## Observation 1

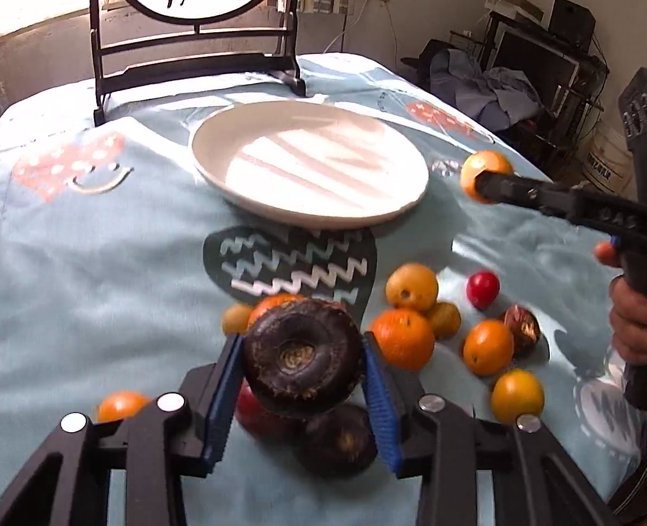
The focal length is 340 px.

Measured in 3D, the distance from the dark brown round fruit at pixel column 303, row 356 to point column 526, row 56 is 1717 mm.
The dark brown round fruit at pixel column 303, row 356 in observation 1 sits 105 mm from the camera.
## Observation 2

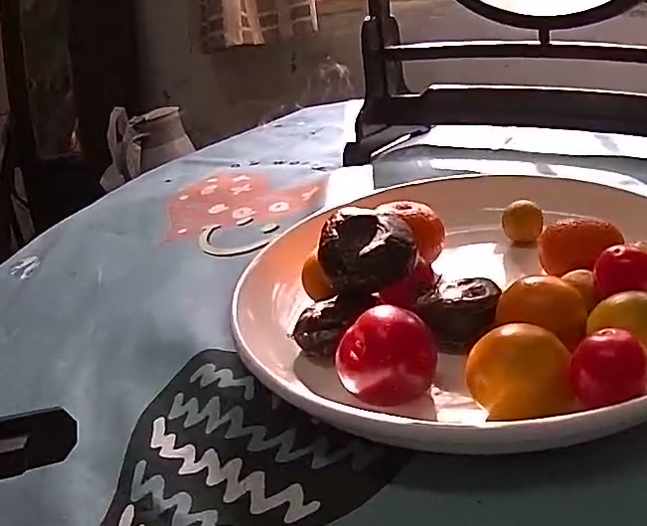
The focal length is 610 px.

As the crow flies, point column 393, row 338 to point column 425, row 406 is 34 mm.
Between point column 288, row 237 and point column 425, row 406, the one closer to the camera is point column 425, row 406.
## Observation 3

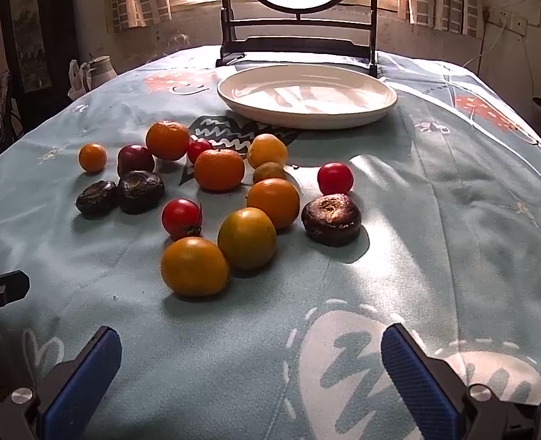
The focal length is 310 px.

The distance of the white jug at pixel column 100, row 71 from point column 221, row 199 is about 1133 mm.
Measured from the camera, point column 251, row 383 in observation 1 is 104 mm away.
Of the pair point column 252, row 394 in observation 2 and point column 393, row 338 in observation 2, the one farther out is point column 252, row 394 in observation 2.
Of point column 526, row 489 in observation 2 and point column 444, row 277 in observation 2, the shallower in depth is point column 526, row 489 in observation 2.
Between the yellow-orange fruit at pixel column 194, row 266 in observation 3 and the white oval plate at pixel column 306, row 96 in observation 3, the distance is 369 mm.
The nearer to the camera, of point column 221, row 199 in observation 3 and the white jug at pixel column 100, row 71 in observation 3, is point column 221, row 199 in observation 3.
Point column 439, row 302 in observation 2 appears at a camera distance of 273 mm.
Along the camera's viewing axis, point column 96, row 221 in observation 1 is 253 mm out.
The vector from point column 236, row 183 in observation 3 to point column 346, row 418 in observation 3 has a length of 207 mm.
